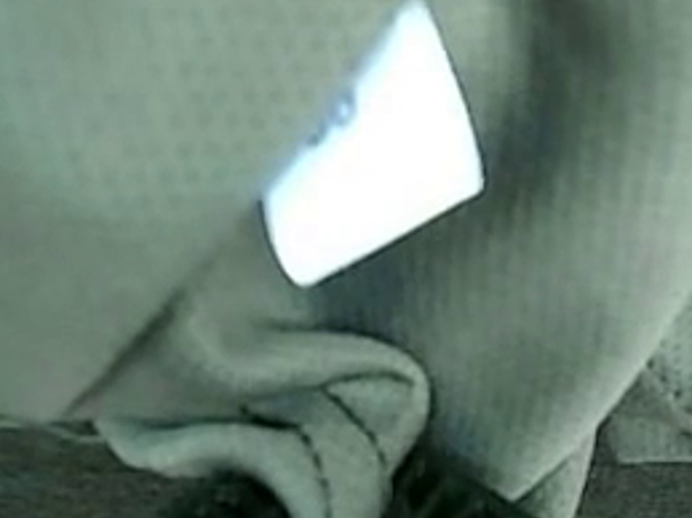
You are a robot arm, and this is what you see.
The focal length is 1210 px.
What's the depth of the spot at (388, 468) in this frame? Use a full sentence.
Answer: The camera depth at the spot at (388, 468) is 6.2 inches.
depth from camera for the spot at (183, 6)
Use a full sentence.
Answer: Relative to the camera, the spot at (183, 6) sits at a depth of 5.2 inches.
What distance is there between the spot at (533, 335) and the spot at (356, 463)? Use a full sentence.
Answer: A straight line from the spot at (533, 335) to the spot at (356, 463) would be 1.2 inches long.
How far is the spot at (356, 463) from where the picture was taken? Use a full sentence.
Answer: Measured from the camera, the spot at (356, 463) is 6.1 inches away.
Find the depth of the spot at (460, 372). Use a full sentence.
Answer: The camera depth at the spot at (460, 372) is 6.6 inches.
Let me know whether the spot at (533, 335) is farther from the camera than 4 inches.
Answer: Yes.
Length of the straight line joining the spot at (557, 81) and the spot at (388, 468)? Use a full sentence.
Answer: The 3D distance between the spot at (557, 81) and the spot at (388, 468) comes to 2.1 inches.
